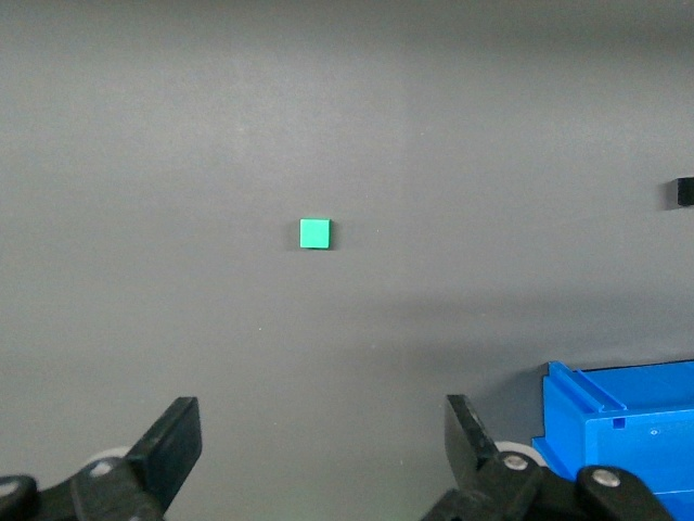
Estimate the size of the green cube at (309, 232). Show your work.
Actual span ≈ 3.7 cm
Edges: (299, 232), (328, 234)
Apparent span = √((328 − 299)² + (234 − 232)²) = 29 px
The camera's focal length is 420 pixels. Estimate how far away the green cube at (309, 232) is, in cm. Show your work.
Depth = focal length × actual span ÷ apparent span = 420 × 3.7 ÷ 29 = 53.6 cm
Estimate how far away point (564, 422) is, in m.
0.53
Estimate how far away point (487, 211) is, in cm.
55.3
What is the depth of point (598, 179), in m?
0.54
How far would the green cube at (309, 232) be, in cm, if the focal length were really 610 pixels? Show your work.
Depth = focal length × actual span ÷ apparent span = 610 × 3.7 ÷ 29 = 77.8 cm
